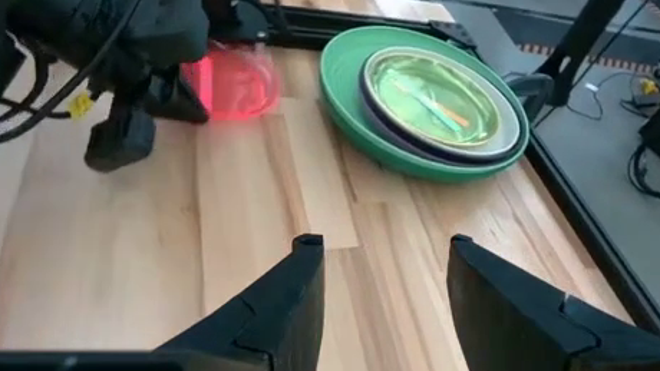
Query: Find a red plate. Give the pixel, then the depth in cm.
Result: (237, 83), 52 cm
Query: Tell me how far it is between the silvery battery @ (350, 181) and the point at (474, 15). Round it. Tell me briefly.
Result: There isn't a silvery battery in this view.
